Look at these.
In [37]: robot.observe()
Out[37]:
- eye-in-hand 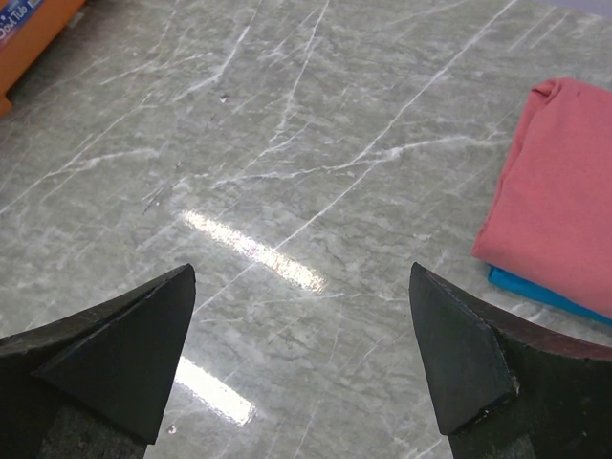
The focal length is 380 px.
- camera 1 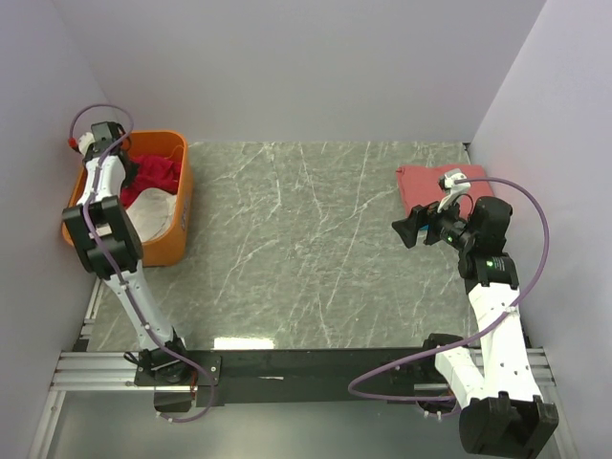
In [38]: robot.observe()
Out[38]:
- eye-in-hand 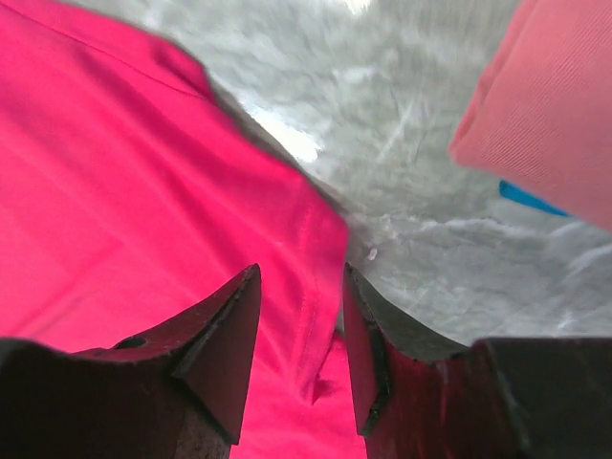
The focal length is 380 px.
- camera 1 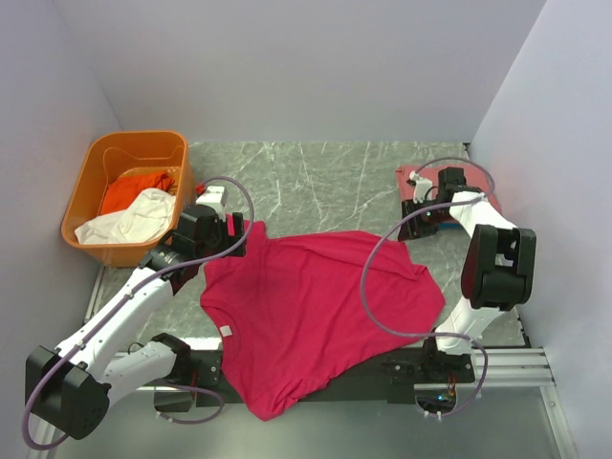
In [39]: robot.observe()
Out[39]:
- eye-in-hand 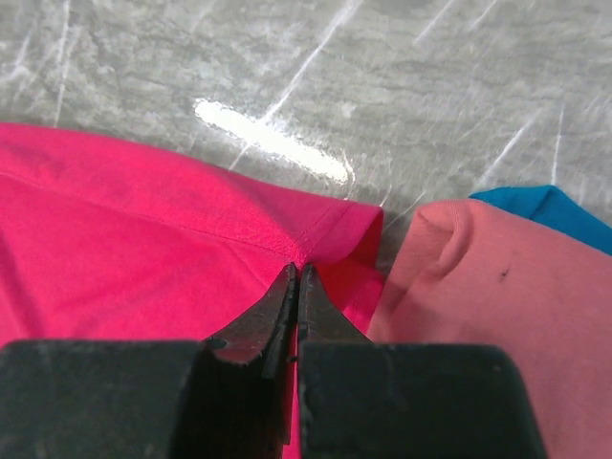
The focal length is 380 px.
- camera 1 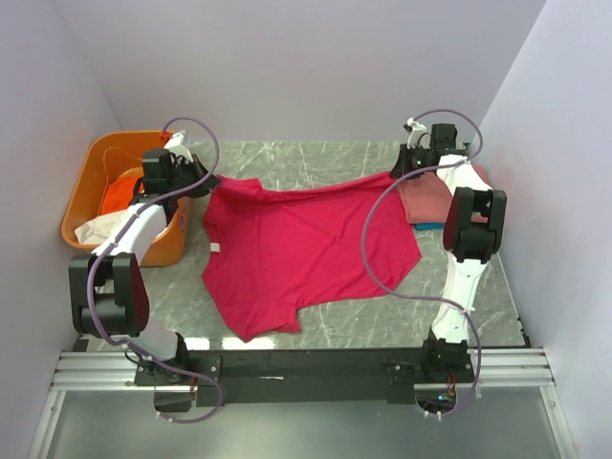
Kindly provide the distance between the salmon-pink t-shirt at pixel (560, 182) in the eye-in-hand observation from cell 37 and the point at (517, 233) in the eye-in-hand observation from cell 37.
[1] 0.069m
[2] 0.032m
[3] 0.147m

1

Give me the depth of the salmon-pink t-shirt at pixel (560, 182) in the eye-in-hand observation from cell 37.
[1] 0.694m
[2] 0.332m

2

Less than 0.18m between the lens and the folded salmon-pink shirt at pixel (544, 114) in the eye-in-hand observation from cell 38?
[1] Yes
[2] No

1

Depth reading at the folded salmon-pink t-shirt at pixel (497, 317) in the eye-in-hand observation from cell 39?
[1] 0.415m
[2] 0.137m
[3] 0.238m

2

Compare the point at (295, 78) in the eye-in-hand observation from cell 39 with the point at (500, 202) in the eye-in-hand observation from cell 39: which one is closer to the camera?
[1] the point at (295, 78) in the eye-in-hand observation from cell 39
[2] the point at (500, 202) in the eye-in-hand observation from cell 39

2

